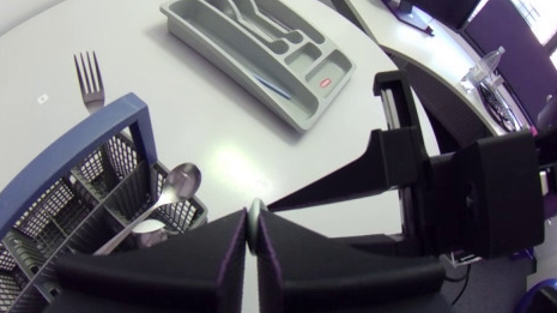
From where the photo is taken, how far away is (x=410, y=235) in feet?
0.441

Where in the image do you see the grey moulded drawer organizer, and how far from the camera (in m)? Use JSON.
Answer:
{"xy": [228, 61], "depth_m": 0.424}

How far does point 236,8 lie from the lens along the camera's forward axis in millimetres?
522

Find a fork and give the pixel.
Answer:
[90, 77]

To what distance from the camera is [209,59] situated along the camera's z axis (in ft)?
1.522

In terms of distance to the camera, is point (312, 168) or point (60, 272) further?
point (312, 168)

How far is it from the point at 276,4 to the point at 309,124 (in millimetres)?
355

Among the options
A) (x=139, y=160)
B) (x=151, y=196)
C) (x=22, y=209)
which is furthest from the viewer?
(x=151, y=196)

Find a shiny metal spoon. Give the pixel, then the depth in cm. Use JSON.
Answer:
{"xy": [167, 191], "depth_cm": 21.3}

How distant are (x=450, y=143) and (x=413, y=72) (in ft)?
2.365

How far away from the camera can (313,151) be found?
0.464 metres

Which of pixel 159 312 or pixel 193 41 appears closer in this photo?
pixel 159 312

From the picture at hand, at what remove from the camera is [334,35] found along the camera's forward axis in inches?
27.74

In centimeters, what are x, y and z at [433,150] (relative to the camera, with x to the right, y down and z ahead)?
(40.7, -1.2, 63.3)

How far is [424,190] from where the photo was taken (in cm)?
12.5

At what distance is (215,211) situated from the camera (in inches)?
13.72

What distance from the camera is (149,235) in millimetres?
192

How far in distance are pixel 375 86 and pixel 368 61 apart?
62.4 centimetres

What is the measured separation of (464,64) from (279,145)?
1478mm

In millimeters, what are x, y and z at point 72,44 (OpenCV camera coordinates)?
(-380, -208, 367)
